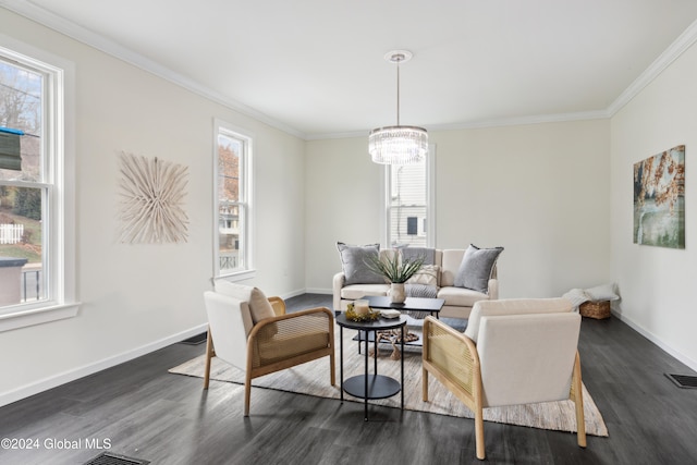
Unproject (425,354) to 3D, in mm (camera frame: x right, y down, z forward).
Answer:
(515, 817, 2770)

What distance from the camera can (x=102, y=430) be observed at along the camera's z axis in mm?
2416

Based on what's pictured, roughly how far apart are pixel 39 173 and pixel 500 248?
4450 millimetres

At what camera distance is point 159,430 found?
242 centimetres

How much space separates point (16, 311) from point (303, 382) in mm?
2059

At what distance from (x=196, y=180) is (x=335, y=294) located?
2.11 m

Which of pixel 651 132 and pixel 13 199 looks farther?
pixel 651 132

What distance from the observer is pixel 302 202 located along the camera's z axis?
7078 mm

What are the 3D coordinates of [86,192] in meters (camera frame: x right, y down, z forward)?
(-2.10, -0.32, 3.31)

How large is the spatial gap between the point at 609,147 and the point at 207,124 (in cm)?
523

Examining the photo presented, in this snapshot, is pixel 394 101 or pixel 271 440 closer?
pixel 271 440

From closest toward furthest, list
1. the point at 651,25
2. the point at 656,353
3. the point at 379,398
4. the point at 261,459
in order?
the point at 261,459 → the point at 379,398 → the point at 651,25 → the point at 656,353

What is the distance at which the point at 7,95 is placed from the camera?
9.31 feet

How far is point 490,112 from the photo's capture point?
18.4 feet

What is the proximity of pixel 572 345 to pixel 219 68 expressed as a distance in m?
3.79

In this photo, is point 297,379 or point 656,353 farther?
point 656,353

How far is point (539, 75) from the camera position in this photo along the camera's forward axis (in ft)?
14.0

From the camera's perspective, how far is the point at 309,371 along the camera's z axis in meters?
3.36

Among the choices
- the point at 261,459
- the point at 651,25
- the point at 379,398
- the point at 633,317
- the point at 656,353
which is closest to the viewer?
the point at 261,459

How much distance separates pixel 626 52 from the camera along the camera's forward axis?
3.71m

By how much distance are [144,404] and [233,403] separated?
23.4 inches

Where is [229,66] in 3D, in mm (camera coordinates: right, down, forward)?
(-1161, -1612, 4023)

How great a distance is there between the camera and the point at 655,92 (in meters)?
4.11
